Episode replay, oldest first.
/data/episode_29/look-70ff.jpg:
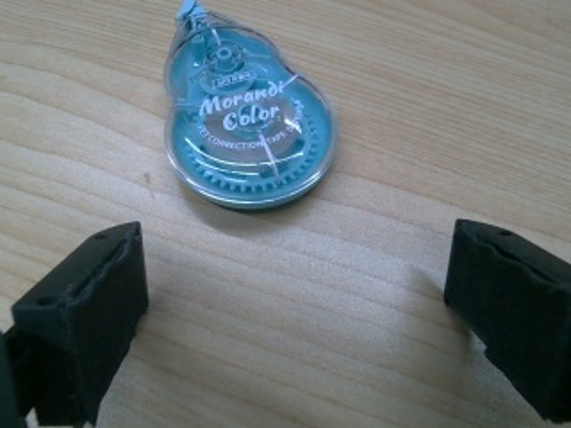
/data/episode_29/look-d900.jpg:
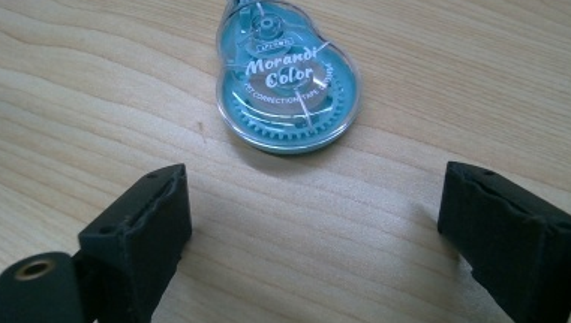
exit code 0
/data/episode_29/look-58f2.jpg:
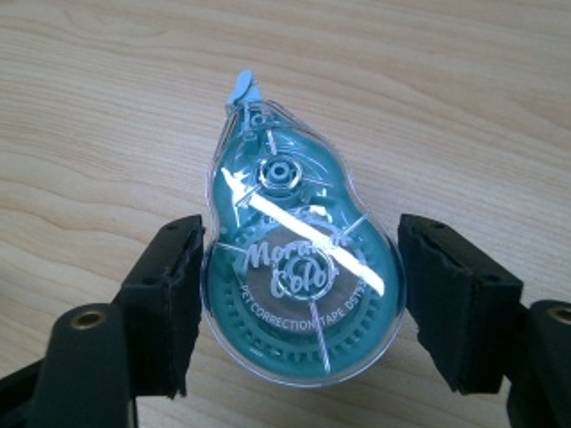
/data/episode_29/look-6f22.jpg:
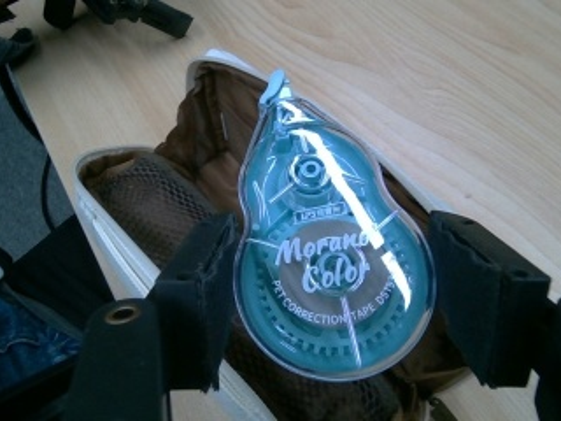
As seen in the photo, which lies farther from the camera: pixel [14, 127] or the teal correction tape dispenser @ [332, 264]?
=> pixel [14, 127]
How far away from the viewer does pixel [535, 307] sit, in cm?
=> 6.4
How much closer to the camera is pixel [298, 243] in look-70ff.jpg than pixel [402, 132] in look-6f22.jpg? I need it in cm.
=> 16.9
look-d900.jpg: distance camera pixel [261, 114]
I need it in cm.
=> 10.9
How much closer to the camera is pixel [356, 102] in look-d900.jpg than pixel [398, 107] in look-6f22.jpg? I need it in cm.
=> 17.4
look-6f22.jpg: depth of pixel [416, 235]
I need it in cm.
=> 8.3
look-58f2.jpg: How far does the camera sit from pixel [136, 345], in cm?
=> 6.7
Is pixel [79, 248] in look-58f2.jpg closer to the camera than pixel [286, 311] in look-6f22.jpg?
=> no
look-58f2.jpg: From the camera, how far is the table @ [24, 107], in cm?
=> 20.8
